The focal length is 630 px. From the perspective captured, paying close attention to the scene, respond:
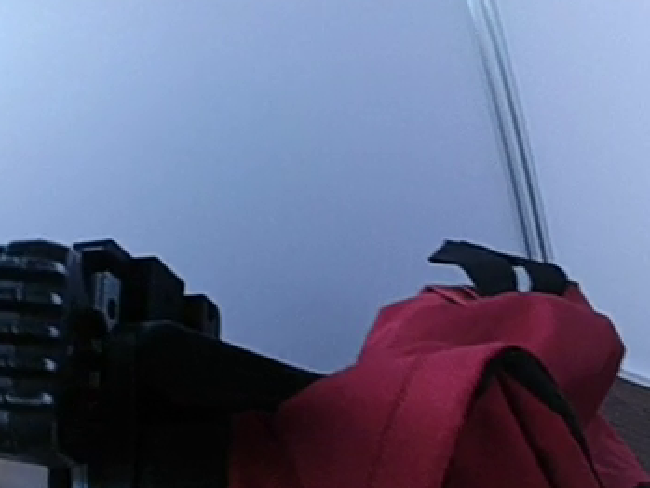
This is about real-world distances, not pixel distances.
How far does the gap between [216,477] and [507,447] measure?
75 millimetres

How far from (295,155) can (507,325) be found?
1.849 feet

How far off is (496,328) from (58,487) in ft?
0.475

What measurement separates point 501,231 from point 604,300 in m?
0.177

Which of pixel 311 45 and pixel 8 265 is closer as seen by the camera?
pixel 8 265

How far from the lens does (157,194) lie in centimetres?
68.6

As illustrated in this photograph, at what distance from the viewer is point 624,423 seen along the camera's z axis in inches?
25.90

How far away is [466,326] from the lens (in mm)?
205

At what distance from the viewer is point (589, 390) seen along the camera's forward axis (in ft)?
0.699

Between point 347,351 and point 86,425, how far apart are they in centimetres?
65.3

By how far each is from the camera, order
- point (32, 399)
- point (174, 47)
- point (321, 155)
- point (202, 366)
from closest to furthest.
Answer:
point (32, 399)
point (202, 366)
point (174, 47)
point (321, 155)

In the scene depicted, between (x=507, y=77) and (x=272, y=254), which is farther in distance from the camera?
(x=507, y=77)

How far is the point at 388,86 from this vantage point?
2.586 ft

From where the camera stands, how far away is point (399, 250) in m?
0.813

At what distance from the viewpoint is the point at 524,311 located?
0.695ft

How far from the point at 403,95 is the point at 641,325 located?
427 mm

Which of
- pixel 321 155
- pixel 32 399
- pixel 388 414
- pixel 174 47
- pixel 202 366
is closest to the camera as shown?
pixel 32 399

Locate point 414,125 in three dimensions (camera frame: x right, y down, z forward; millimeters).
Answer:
(114, -154, 806)

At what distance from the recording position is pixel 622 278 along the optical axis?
2.442 ft

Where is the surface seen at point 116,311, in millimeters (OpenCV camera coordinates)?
(-61, 19, 178)

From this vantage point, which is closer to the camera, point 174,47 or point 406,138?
point 174,47

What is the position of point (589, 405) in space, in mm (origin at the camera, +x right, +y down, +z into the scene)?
(97, 58, 212)

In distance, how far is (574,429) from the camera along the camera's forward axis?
15.9 cm
